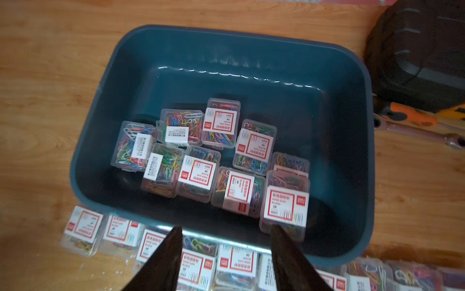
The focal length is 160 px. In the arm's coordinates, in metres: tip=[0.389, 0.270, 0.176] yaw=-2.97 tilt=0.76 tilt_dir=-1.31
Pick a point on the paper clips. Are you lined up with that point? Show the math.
Paper clips: pixel (196, 174)
Spot straight below the gripper: (236, 212)
Offset right in the picture ~ -0.056 m
Offset up in the picture ~ 0.047 m
Picture right, in the arm's axes = (cos(yaw), sin(yaw)) = (cos(-2.97), sin(-2.97)) = (-0.985, -0.171)
Picture up, in the arm's axes = (-sin(yaw), cos(yaw)) = (0.171, -0.985)
Move = offset right * picture right + offset up * picture up = -0.056 * (-0.985, -0.171) + 0.047 * (0.171, -0.985) = (0.063, -0.037) m
Goal = tip + move = (0.389, 0.270) + (0.063, -0.037) = (0.452, 0.233) m
Distance to move = sqrt(0.063**2 + (-0.037)**2) = 0.073 m
Lined up (within 0.02 m)? 0.073 >= 0.02, so no
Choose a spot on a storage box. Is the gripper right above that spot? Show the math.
Storage box: pixel (226, 58)
Spot straight below the gripper: (236, 212)
Offset right in the picture ~ -0.013 m
Offset up in the picture ~ 0.219 m
Picture right, in the arm's axes = (cos(yaw), sin(yaw)) = (cos(-2.97), sin(-2.97)) = (-0.985, -0.171)
Picture up, in the arm's axes = (-sin(yaw), cos(yaw)) = (0.171, -0.985)
Move = offset right * picture right + offset up * picture up = -0.013 * (-0.985, -0.171) + 0.219 * (0.171, -0.985) = (0.050, -0.213) m
Goal = tip + move = (0.389, 0.270) + (0.050, -0.213) = (0.439, 0.057) m
Distance to move = sqrt(0.050**2 + (-0.213)**2) = 0.219 m
Lined up (within 0.02 m)? 0.219 >= 0.02, so no
